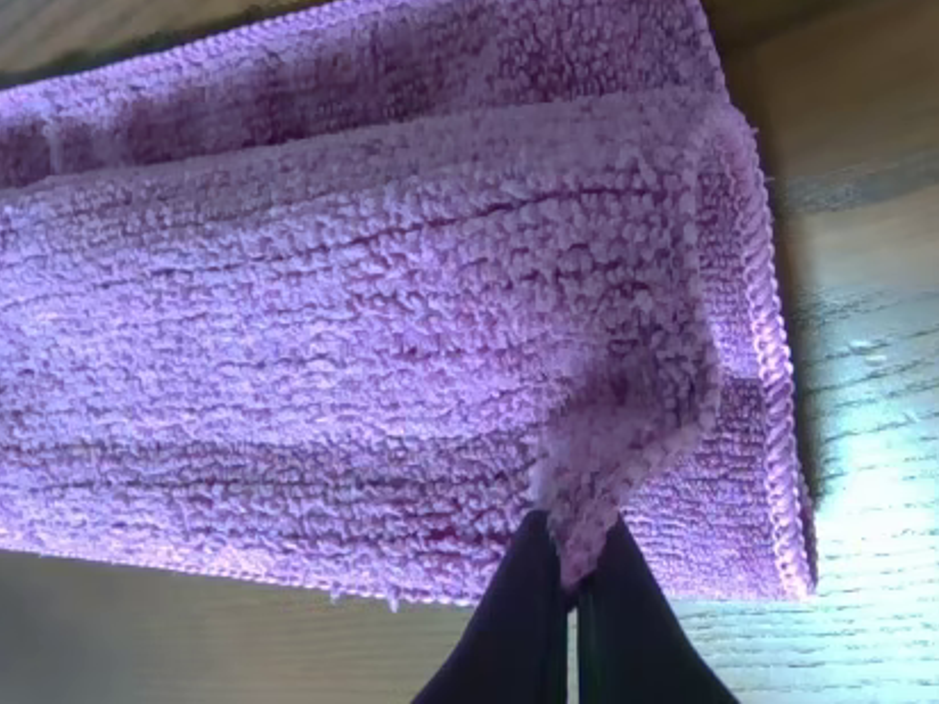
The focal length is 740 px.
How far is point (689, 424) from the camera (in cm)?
10.1
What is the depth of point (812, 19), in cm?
10.8
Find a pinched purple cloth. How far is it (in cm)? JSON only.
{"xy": [308, 295], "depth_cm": 12.1}
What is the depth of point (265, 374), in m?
0.13
